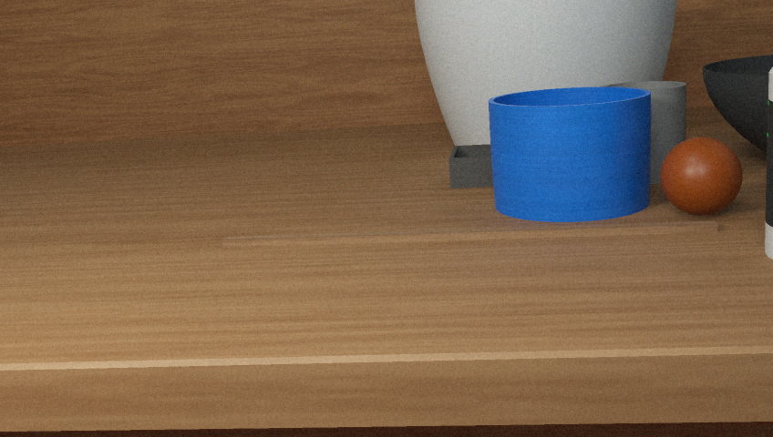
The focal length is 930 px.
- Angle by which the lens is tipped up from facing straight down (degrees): 77
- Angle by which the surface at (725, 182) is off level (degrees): 90
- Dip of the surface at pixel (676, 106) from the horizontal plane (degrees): 90
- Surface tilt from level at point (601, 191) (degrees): 88
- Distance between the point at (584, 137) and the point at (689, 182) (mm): 60
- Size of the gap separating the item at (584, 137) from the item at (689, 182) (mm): 11
